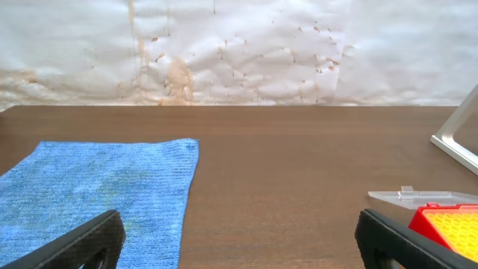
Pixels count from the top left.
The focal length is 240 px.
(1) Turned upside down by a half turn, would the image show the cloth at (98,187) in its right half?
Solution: Yes.
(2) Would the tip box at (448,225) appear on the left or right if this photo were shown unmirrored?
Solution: Right.
